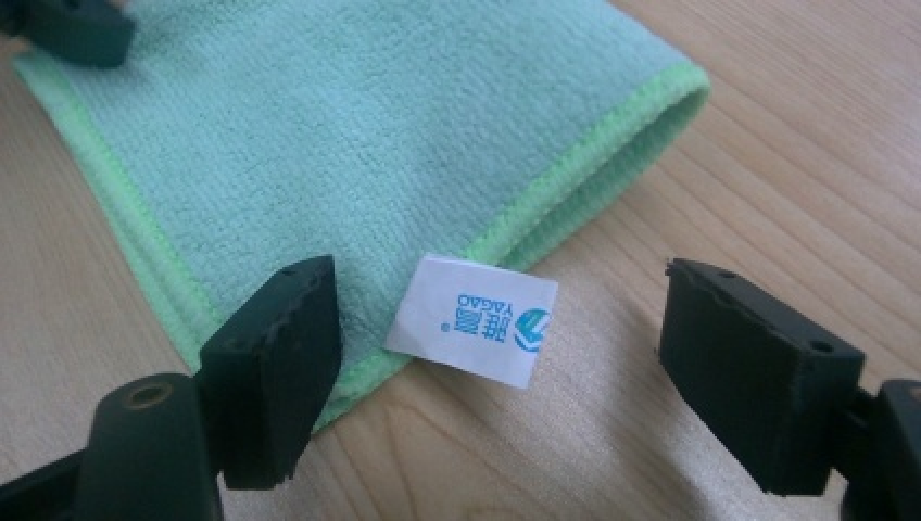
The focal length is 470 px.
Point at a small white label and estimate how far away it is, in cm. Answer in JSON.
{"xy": [474, 313], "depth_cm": 8.4}
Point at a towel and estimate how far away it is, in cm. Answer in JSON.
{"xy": [374, 133], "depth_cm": 10.0}
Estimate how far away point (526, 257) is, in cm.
10.7
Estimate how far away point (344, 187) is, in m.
0.099
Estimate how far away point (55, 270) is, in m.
0.119
